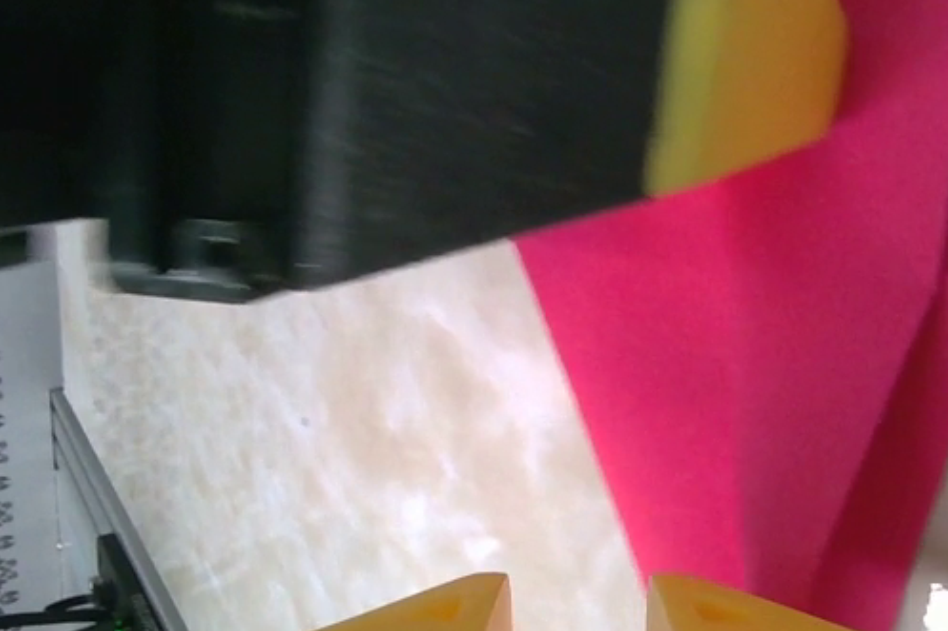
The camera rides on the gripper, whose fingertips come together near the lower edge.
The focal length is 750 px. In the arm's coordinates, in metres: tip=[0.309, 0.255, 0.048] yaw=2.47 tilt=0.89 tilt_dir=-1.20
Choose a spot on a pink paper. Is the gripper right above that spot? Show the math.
Pink paper: pixel (735, 321)
Where the gripper would land: (751, 538)
Offset right in the picture ≈ -0.002 m
Offset up in the picture ≈ 0.035 m
Picture right, in the arm's axes = (cos(yaw), sin(yaw)) = (cos(2.47), sin(2.47)) = (-0.783, 0.622)
Picture up, in the arm's axes = (-sin(yaw), cos(yaw)) = (-0.622, -0.783)
Move = offset right * picture right + offset up * picture up = -0.002 * (-0.783, 0.622) + 0.035 * (-0.622, -0.783) = (-0.020, -0.029) m
Target = tip + move = (0.309, 0.255) + (-0.020, -0.029) = (0.289, 0.226) m
Distance to move = sqrt((-0.020)^2 + (-0.029)^2) = 0.035 m
Lined up (within 0.02 m)? 0.035 >= 0.02, so no
